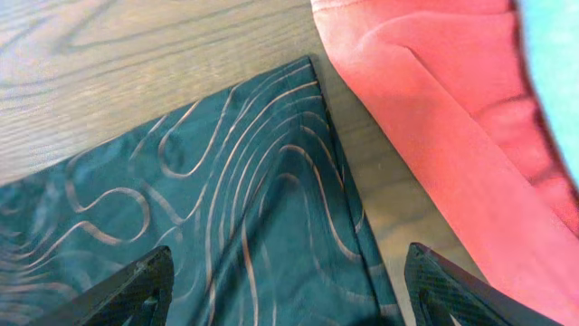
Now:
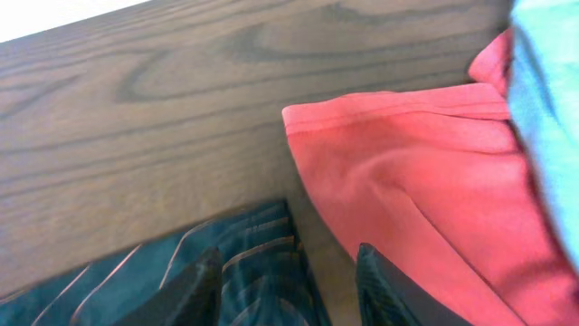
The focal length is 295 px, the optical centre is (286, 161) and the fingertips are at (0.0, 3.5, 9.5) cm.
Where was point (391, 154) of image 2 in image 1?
[396, 20]
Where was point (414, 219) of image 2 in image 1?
[413, 66]
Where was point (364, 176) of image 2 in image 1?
[372, 38]
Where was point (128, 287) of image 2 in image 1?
[196, 125]
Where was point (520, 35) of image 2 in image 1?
out of view
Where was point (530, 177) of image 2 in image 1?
[515, 30]
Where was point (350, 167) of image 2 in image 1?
[362, 32]
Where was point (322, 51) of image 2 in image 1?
out of view
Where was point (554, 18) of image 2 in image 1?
out of view
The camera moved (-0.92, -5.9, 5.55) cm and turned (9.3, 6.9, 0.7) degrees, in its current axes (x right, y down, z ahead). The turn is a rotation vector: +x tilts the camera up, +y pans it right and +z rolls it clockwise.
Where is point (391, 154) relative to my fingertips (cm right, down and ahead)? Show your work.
In image 1: (396, 20)
Lens distortion: small
With the camera's turn undone = (396, 20) rotated by (-9.3, -6.9, -0.7) degrees = (351, 78)
Parallax in y = 78 - 154 = -76 px
Pixels from centre = 78 - 161 = -83 px
Depth = (focal length * move down - pixels from centre * move ahead) / parallax = (295 * (-5.9) - (-83) * 5.55) / (-76) = (-1740.5 - (-460.65)) / (-76) = -1279.85 / (-76) = 16.8 cm
Right of the camera = (x - centre x) * depth / focal length = (391 - 286) * 16.8 / 295 = 6.0 cm
Down from the camera = (y - centre y) * depth / focal length = (154 - 161) * 16.8 / 295 = -0.4 cm
Offset = (right, down, depth) - fingertips = (6.0, -0.4, 16.8) - (0.0, 3.5, 9.5) = (6.0, -3.9, 7.3) cm
Between the fingers? no
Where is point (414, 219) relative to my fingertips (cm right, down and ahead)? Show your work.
In image 1: (413, 66)
Lens distortion: small
With the camera's turn undone = (413, 66) rotated by (-9.3, -6.9, -0.7) degrees = (368, 118)
Parallax in y = 118 - 219 = -101 px
Pixels from centre = 118 - 161 = -43 px
Depth = (focal length * move down - pixels from centre * move ahead) / parallax = (295 * (-5.9) - (-43) * 5.55) / (-101) = (-1740.5 - (-238.65)) / (-101) = -1501.85 / (-101) = 14.9 cm
Right of the camera = (x - centre x) * depth / focal length = (414 - 286) * 14.9 / 295 = 6.5 cm
Down from the camera = (y - centre y) * depth / focal length = (219 - 161) * 14.9 / 295 = 2.9 cm
Offset = (right, down, depth) - fingertips = (6.5, 2.9, 14.9) - (0.0, 3.5, 9.5) = (6.5, -0.6, 5.4) cm
Between the fingers? no
